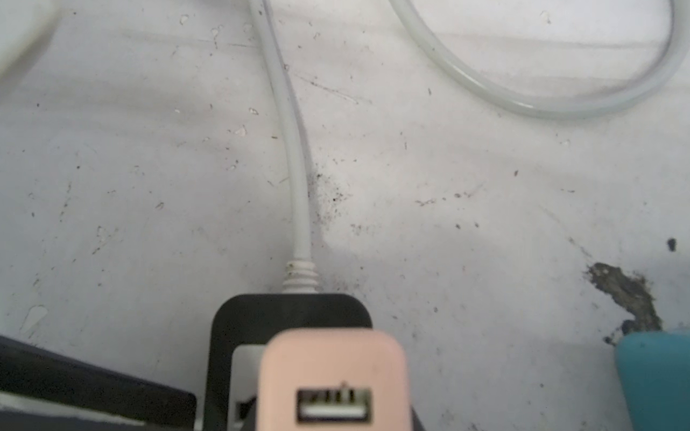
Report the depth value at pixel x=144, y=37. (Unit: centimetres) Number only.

17.5

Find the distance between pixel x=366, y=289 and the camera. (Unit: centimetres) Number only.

14.1

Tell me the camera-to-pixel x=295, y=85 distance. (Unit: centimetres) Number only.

16.7

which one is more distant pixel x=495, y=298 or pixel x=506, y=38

pixel x=506, y=38

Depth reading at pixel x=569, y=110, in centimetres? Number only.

15.9

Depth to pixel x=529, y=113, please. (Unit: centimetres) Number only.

16.2

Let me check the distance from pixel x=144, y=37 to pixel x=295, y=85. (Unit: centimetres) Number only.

8.2

